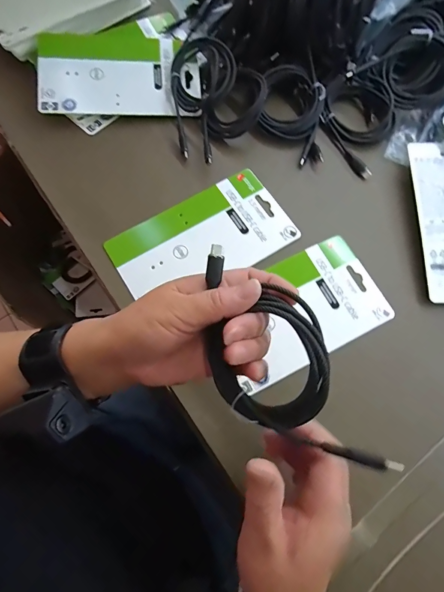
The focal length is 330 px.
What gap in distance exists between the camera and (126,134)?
0.385 meters

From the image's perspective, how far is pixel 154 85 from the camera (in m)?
0.383

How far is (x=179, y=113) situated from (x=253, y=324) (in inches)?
11.56

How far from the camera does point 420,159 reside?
0.354 m

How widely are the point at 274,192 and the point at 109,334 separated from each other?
0.839 feet

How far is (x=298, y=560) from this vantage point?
0.582 feet

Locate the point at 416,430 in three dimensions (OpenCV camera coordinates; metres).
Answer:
(0.173, 0.120, 0.291)

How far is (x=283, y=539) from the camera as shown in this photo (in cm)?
18.1

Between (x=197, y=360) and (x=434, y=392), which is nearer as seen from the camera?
(x=197, y=360)

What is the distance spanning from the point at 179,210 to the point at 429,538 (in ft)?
1.312

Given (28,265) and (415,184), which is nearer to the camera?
(415,184)

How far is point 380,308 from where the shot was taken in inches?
12.67

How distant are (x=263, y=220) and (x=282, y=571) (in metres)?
0.285

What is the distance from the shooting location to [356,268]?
33.4 centimetres

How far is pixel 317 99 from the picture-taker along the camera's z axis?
36.6 cm

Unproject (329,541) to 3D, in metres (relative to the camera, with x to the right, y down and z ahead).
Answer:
(0.059, 0.136, 0.181)

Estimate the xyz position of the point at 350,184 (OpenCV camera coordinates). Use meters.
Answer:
(0.146, -0.126, 0.372)

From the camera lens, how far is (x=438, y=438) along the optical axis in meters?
0.287

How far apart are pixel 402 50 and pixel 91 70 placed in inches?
13.87

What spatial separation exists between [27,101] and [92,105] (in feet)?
0.223

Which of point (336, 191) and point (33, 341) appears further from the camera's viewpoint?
point (336, 191)

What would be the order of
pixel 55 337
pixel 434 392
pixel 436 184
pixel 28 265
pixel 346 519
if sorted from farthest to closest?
pixel 28 265, pixel 436 184, pixel 434 392, pixel 55 337, pixel 346 519

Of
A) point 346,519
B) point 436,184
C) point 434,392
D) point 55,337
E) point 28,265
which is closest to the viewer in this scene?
point 346,519
